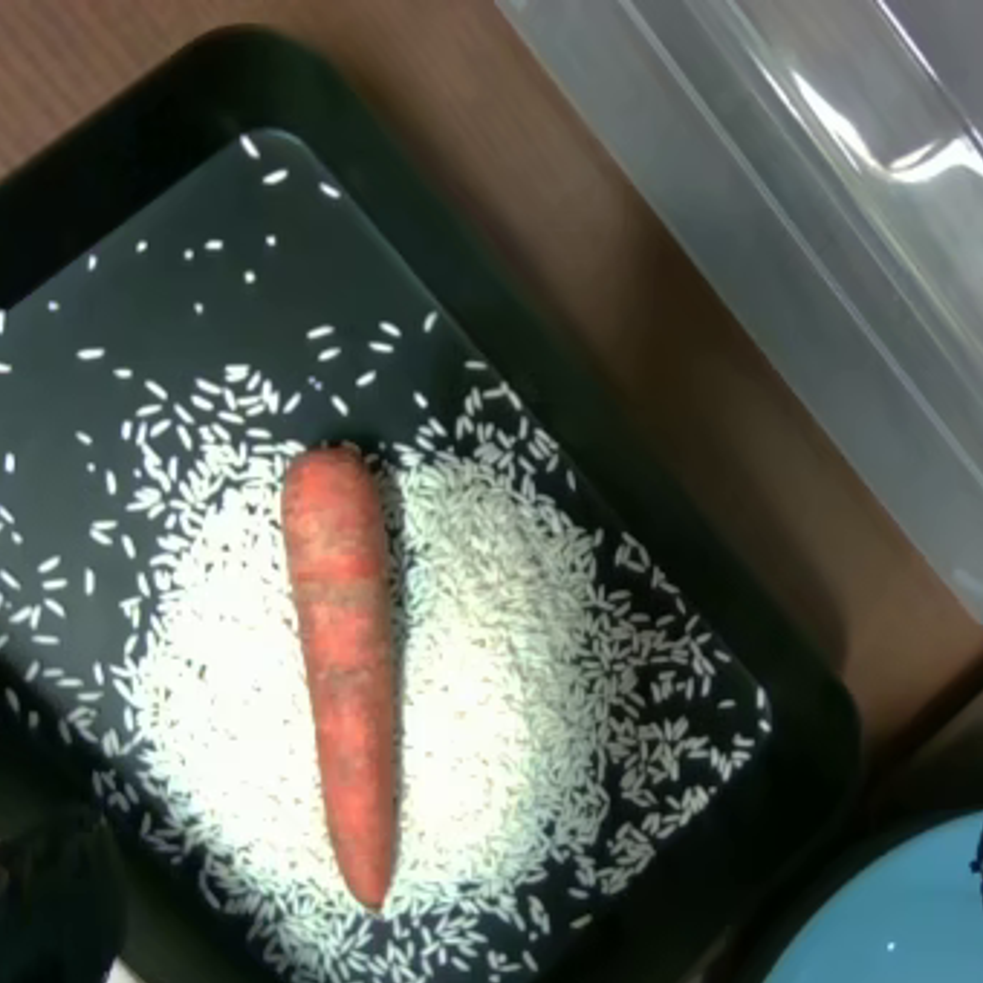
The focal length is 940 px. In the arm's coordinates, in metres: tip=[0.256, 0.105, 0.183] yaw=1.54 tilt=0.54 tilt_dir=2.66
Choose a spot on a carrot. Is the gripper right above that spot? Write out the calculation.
Carrot: at (331, 501)
Going straight down, the gripper lands at: (388, 656)
Offset right in the picture: about -0.016 m
Offset up in the picture: about 0.043 m
Picture right, in the arm's axes = (cos(yaw), sin(yaw)) = (cos(1.54), sin(1.54)) = (0.031, 1.000)
Picture up, in the arm's axes = (-sin(yaw), cos(yaw)) = (-1.000, 0.031)
Move = offset right * picture right + offset up * picture up = -0.016 * (0.031, 1.000) + 0.043 * (-1.000, 0.031) = (-0.043, -0.015) m
Target = tip + move = (0.256, 0.105) + (-0.043, -0.015) = (0.213, 0.090) m
Distance to move = sqrt((-0.043)^2 + (-0.015)^2) = 0.046 m
Lined up (within 0.02 m)? 0.046 >= 0.02, so no
